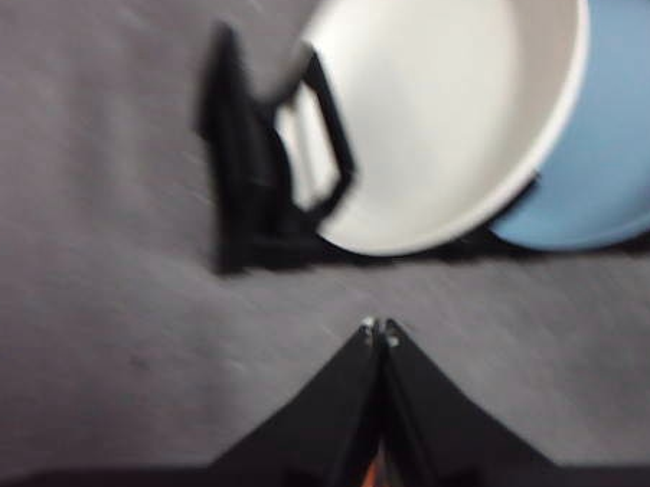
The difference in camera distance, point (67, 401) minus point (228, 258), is -2 inches.
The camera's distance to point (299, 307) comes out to 15 inches.
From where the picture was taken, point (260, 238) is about 14 inches away.
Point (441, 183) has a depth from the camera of 14 inches.
